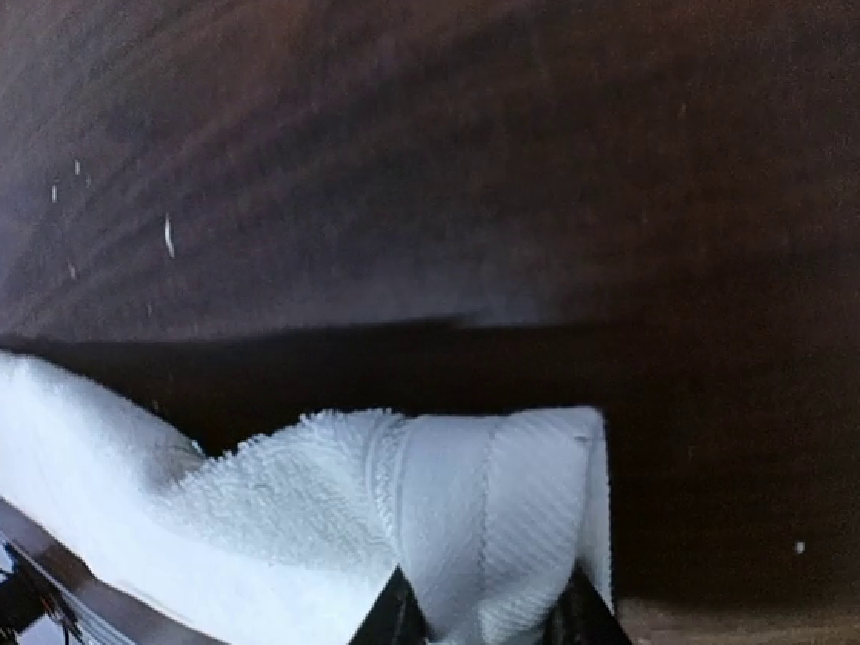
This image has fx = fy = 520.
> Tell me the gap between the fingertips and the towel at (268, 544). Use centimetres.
5.5 cm
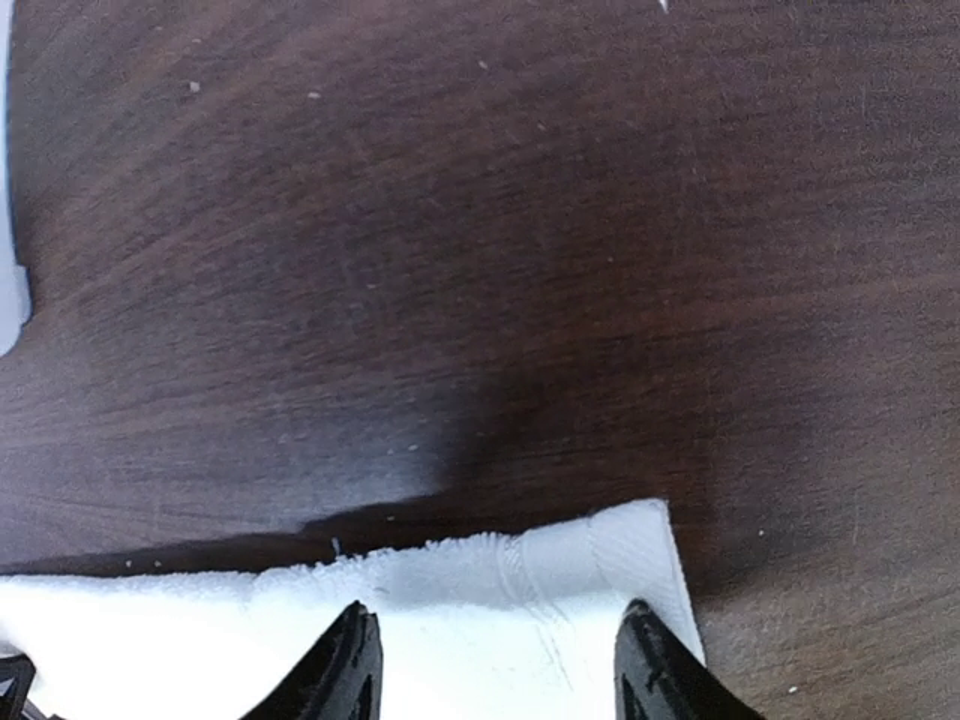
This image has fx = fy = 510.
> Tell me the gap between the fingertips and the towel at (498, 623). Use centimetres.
0.5 cm
